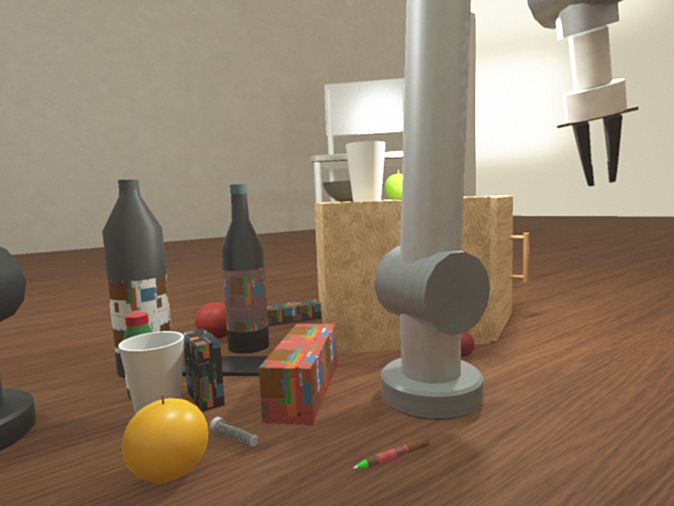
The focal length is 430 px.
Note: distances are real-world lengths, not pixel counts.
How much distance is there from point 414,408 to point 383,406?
0.165 ft

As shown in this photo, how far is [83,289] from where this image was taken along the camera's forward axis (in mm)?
1470

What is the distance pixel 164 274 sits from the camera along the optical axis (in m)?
0.708

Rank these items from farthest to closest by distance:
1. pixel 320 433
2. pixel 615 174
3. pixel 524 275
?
1. pixel 524 275
2. pixel 615 174
3. pixel 320 433

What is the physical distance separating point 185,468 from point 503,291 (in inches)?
25.52

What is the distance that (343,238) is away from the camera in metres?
0.735

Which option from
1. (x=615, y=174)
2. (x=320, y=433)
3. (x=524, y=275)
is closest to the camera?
(x=320, y=433)

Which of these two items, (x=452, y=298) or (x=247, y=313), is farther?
(x=247, y=313)

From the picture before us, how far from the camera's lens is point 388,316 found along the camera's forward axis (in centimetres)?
75.7

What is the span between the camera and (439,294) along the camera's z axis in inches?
19.74

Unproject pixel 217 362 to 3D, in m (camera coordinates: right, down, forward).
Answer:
(-0.156, 0.143, 0.568)

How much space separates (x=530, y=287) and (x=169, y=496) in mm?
1084

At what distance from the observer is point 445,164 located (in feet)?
1.674

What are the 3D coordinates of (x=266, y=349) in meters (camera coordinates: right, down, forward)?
(-0.129, 0.177, 0.794)

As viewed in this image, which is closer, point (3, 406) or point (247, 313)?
point (3, 406)

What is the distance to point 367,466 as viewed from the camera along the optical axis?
42.8 centimetres

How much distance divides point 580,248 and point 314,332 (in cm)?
180.6

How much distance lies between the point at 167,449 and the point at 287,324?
0.560 metres

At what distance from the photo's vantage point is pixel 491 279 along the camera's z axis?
2.528ft

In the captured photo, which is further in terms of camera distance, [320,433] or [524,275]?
[524,275]

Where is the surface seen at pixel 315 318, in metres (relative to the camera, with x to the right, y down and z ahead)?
(-0.049, 0.148, 0.981)

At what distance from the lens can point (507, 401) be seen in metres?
0.557

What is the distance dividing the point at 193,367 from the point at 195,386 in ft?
0.085
